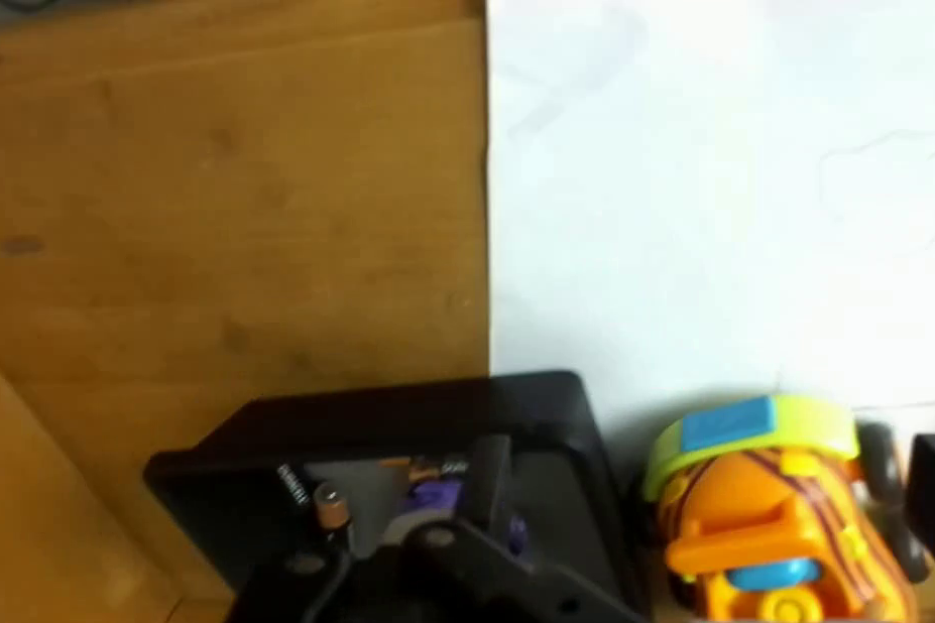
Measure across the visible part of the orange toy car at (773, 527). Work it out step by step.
Real size ≈ 6.2 cm
Edges: (664, 561), (859, 501)
Size in the image = √((859 − 664)² + (561 − 501)²) = 204 px
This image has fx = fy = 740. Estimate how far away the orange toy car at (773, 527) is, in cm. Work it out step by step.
Depth = focal length × real size / size in the image = 740 × 6.2 / 204 = 22.5 cm
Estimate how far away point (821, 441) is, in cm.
23.3
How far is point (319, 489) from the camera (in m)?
0.31
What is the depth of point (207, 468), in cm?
25.9
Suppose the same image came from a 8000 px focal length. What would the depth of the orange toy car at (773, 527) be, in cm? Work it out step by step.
Depth = focal length × real size / size in the image = 8000 × 6.2 / 204 = 243.1 cm
